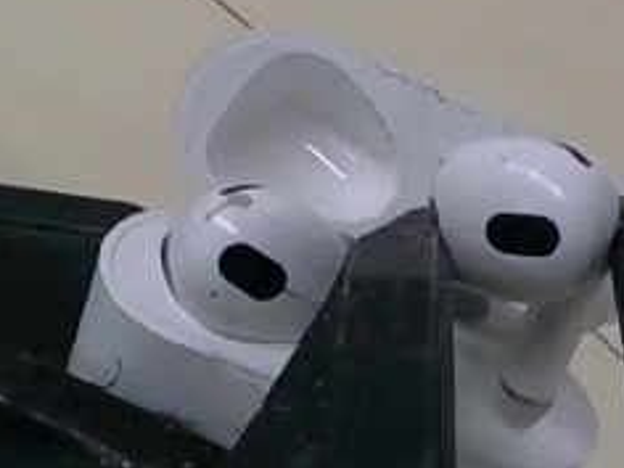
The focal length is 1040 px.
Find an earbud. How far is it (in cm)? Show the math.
Pixel: (255, 263)
Endpoints: (214, 332), (281, 197)
Span in the image = √((281 − 214)² + (332 − 197)²) = 151 px
Actual span ≈ 1.5 cm
Distance from the camera = focal length × actual span / span in the image = 1040 × 1.5 / 151 = 10.3 cm
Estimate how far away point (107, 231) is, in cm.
11.3
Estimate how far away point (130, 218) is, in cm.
11.4
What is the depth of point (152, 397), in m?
0.100
